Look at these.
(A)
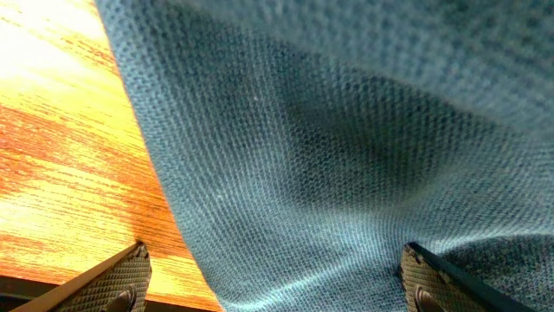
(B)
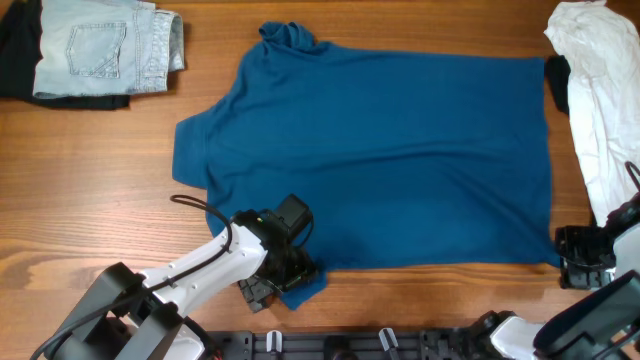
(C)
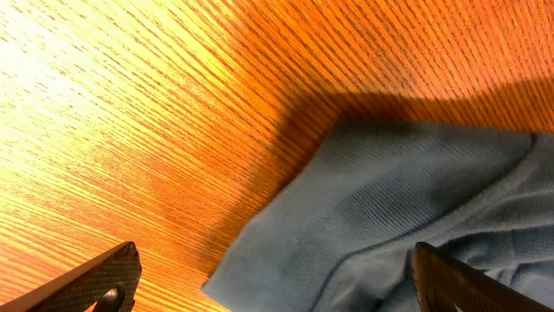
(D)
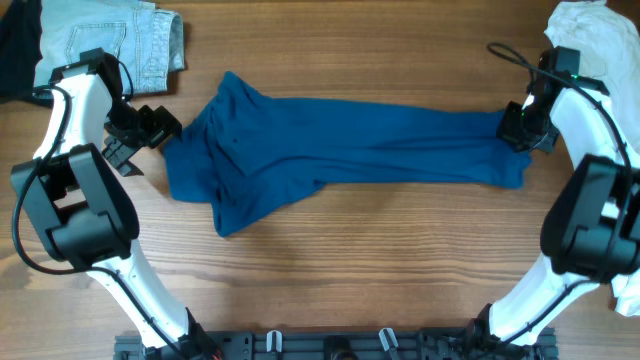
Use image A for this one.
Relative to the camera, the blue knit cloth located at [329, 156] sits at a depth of 2.7in.
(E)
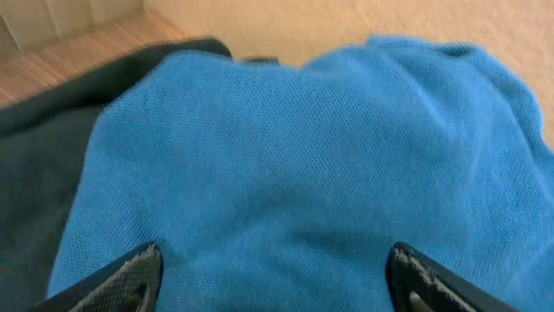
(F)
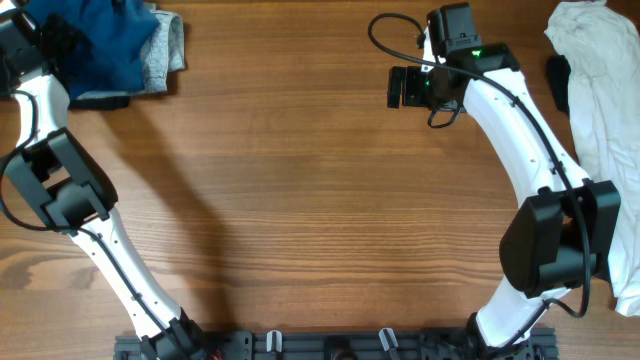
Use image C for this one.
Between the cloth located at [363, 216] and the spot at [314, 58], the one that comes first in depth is the spot at [314, 58].
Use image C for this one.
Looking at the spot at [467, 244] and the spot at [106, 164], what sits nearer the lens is the spot at [106, 164].
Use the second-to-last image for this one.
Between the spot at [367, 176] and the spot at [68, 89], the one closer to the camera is the spot at [367, 176].
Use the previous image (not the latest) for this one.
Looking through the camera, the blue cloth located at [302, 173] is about 3.5in away.
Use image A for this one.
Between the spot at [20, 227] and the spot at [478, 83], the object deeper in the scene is the spot at [20, 227].
